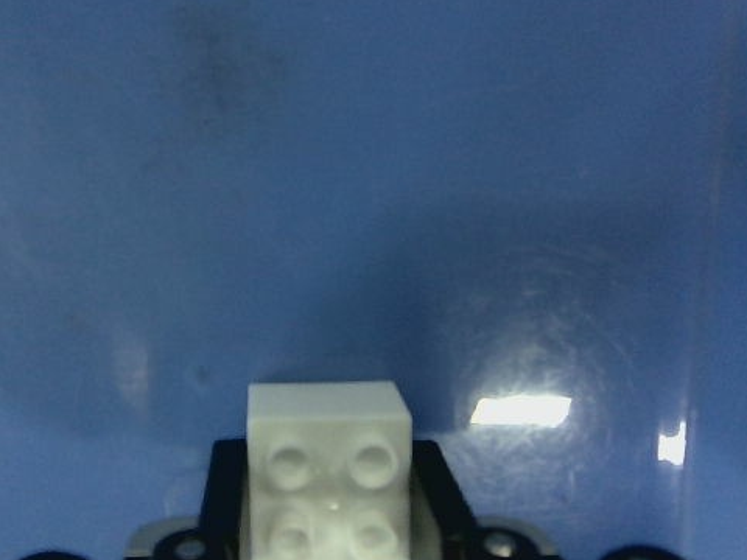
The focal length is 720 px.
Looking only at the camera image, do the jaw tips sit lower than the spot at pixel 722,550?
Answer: No.
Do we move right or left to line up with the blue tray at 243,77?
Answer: I'm going with left.
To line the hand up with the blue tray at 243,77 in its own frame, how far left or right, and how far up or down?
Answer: It's 20 millimeters left and 89 millimeters up.
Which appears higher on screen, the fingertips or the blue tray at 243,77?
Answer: In the picture, the blue tray at 243,77 appears higher than the fingertips.
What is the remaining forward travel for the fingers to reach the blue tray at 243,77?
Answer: Roughly 16 millimeters ahead of the tips.
